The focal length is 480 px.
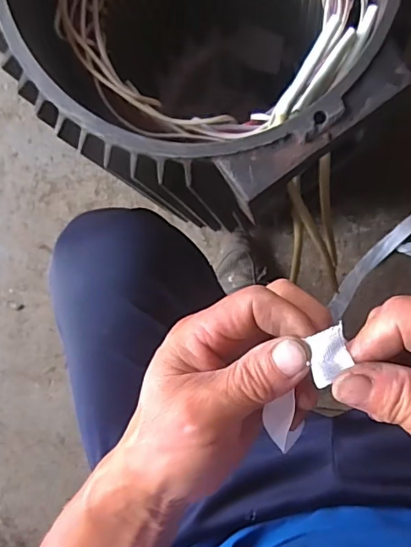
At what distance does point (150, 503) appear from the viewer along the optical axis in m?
0.240

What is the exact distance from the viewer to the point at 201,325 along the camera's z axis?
23.1 centimetres

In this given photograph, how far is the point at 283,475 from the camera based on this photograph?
0.371 m

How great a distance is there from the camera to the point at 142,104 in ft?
1.588

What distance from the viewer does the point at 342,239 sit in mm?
812

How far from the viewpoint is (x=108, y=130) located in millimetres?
433

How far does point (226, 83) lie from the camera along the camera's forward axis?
2.845 feet

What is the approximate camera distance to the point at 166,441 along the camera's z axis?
217mm
